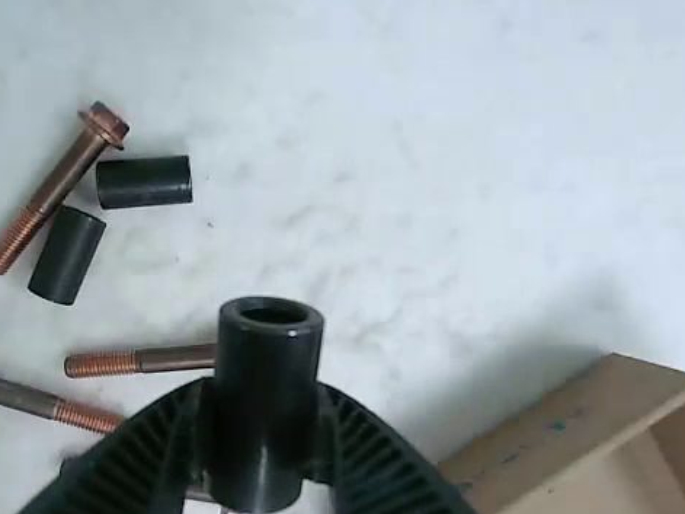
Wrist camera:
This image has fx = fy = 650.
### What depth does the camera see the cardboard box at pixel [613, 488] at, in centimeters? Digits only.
28.8

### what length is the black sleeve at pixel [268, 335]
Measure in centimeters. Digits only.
4.3

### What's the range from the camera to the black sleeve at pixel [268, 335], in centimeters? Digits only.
11.9

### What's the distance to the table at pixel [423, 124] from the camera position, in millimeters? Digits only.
260

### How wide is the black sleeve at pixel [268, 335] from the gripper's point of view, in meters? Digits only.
0.020

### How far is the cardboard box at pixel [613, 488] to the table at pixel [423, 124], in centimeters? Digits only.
17.8

